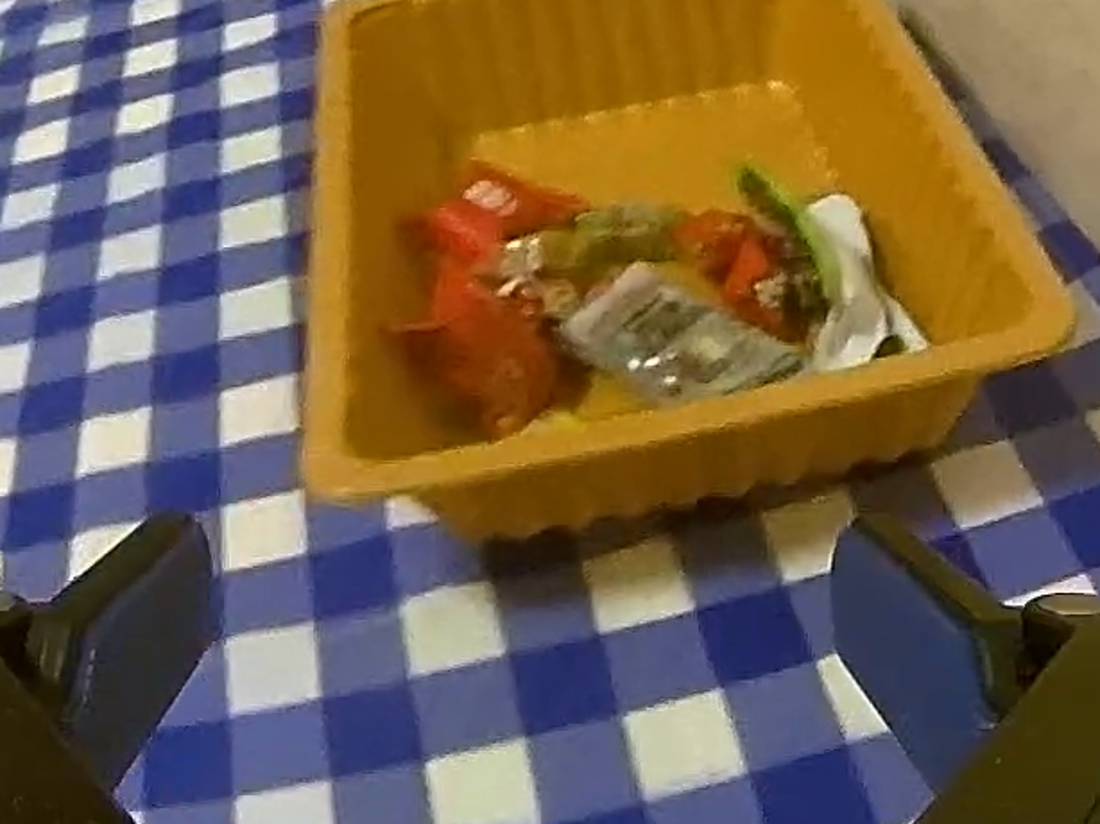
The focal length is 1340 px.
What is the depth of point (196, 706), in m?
0.363
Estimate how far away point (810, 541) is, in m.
0.375
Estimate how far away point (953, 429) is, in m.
0.397
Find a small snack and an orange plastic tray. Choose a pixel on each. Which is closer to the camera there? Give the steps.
Small snack: at (660, 339), depth: about 41.7 cm
Orange plastic tray: at (618, 72), depth: about 55.4 cm
Comparison: 41.7 < 55.4
Closer: small snack
